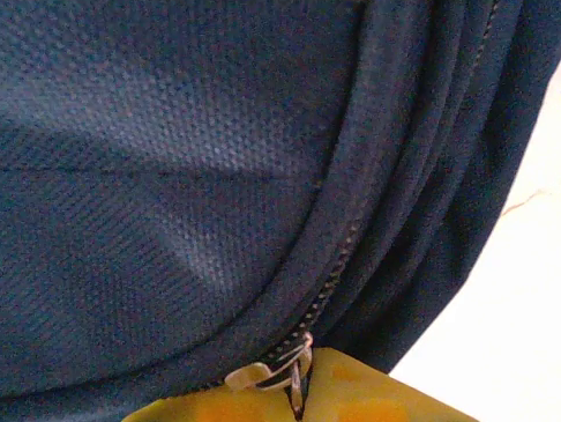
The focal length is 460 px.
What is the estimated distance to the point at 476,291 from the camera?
0.548ft

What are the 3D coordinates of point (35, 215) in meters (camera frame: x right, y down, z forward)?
(-0.033, 0.001, 0.062)

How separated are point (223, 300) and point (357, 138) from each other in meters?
0.030

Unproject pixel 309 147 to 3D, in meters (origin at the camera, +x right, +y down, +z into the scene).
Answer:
(0.004, -0.008, 0.060)

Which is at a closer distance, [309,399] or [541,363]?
[309,399]

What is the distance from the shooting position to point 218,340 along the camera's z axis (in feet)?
0.224

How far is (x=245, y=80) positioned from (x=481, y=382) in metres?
0.175

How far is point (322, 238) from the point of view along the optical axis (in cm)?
6.4

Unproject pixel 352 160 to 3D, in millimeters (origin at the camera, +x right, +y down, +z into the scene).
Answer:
(10, -7, 61)

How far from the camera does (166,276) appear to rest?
6.5 cm

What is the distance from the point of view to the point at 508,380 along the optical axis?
7.13 inches

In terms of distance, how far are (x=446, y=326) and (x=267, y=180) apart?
0.138 meters

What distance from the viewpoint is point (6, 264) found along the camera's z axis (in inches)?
2.51

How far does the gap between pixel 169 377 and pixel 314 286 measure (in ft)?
0.087

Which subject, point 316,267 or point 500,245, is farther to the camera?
point 500,245

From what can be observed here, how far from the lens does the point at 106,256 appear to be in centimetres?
6.5

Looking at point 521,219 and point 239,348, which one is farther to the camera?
point 521,219

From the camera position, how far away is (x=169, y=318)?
6.7 cm

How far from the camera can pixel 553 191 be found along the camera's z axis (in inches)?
6.01

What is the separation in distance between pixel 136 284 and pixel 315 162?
0.102ft

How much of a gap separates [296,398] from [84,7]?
0.201 ft
